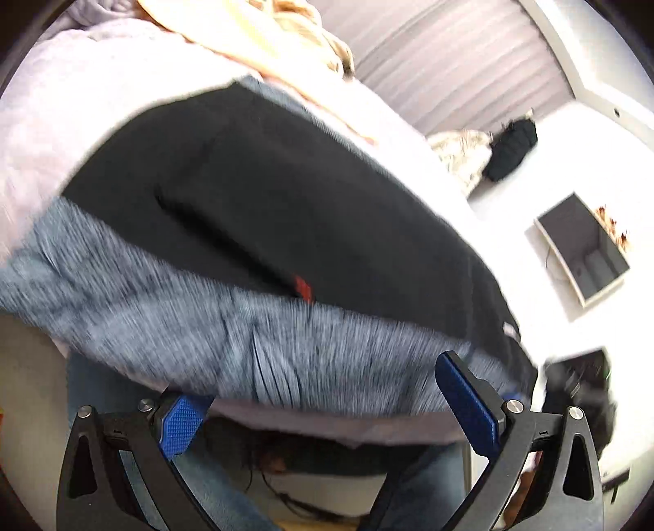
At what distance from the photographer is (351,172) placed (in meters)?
0.238

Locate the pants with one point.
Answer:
(311,213)

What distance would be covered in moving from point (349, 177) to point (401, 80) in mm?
1940

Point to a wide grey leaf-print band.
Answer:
[229, 327]

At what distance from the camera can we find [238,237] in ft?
0.319

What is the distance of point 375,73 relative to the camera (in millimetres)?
1410

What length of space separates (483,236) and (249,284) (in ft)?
3.245

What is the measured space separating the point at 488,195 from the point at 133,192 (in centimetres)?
229.0

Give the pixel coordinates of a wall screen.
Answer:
(581,249)

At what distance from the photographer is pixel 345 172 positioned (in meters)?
0.228

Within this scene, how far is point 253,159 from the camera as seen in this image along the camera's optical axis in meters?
0.129

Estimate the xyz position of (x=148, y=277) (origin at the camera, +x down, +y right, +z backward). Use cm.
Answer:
(-0.1, -6.2, -7.1)

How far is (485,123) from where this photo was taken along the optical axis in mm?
1592

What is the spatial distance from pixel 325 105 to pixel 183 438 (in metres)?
0.492

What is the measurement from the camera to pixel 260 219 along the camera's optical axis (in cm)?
11.0

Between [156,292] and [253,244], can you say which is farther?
[253,244]

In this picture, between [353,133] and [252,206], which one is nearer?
[252,206]

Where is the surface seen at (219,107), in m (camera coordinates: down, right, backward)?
(-0.139, -0.088, -0.155)

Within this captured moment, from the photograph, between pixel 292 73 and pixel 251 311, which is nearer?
pixel 251 311

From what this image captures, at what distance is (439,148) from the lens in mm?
1841
